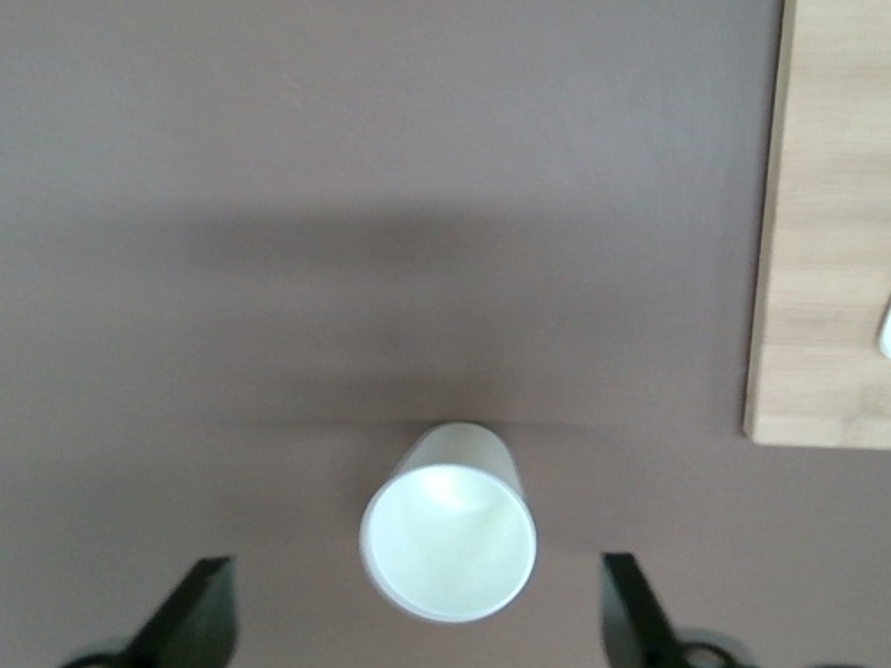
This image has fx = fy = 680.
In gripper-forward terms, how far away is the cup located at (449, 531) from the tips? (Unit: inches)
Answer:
6.7 in.
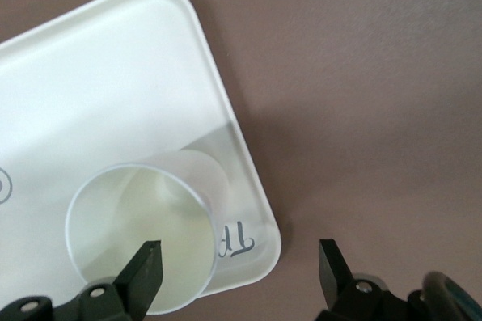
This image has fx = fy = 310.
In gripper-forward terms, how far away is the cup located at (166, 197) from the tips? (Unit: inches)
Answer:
2.4 in.
